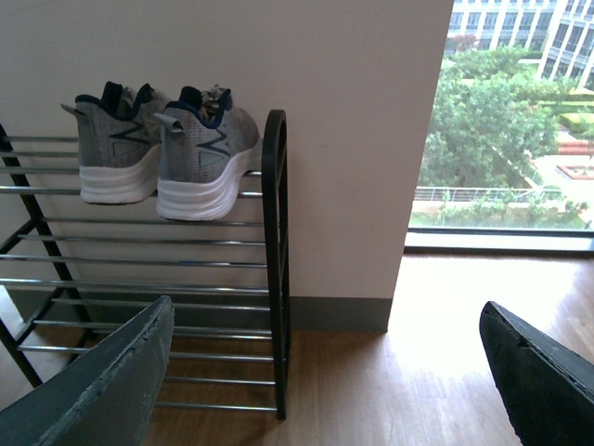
In a frame centered on the grey knit sneaker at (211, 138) with image x pointing right, is the x coordinate of the white sole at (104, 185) positive or negative?
A: positive B: negative
Answer: B: negative
Suppose the camera faces due south. Is the white sole on the west or east side of the grey knit sneaker?
A: east B: west
Answer: A: east
